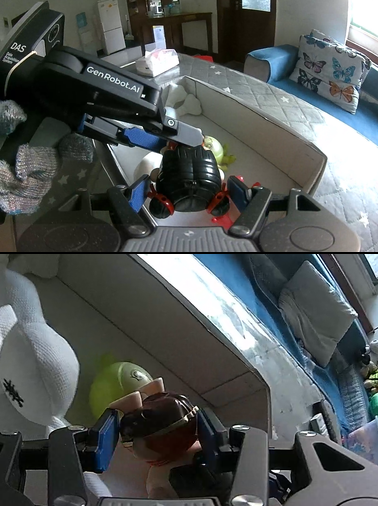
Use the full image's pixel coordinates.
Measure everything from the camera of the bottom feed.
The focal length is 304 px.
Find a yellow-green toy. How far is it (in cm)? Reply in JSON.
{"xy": [119, 382], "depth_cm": 19.0}
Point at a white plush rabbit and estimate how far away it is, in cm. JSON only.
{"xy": [25, 349], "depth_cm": 15.1}
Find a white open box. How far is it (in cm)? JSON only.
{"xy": [129, 286], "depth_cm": 24.0}
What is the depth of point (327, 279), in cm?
175.2
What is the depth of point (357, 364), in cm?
197.0
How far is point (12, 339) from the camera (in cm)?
15.1
